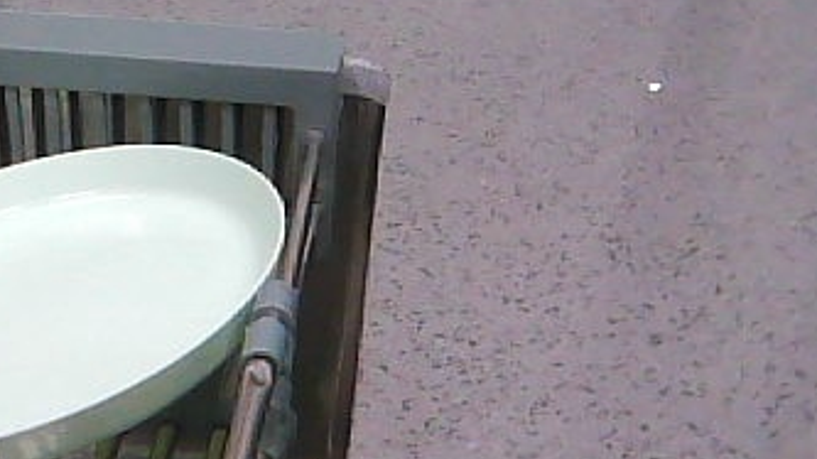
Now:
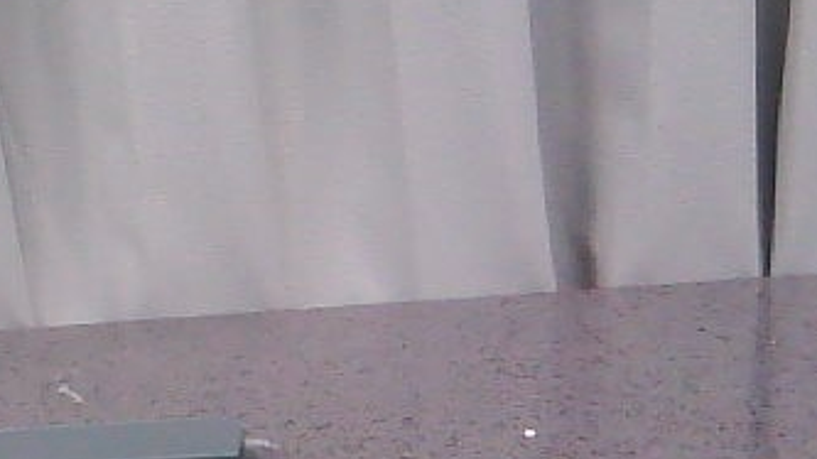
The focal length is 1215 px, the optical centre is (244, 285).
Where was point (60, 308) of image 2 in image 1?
out of view
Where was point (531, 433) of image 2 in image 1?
[655, 86]
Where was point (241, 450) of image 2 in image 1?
[340, 68]
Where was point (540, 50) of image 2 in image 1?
out of view
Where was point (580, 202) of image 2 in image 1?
out of view
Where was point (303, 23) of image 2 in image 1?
out of view
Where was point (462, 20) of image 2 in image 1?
out of view
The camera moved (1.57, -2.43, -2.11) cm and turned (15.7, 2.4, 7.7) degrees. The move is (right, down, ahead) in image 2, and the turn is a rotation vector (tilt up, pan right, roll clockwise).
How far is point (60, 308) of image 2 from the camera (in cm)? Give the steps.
Same point in image 1: out of view, so can't triangulate
Depth by eye ≈ 68.1 cm
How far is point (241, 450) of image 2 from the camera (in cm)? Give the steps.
Same point in image 1: (340, 68)
Lens distortion: small
With the camera's turn undone = (340, 68) rotated by (-15.7, -2.4, -7.7) degrees = (281, 395)
Shift in y = 395 − 450 = -55 px
Pixels from centre = 395 − 285 = 110 px
Depth = (focal length × move down − pixels from centre × move ahead) / shift = (1215 × (-2.43) − 110 × (-2.11)) / (-55) = (-2952.45 − (-232.1)) / (-55) = -2720.35 / (-55) = 49.5 cm
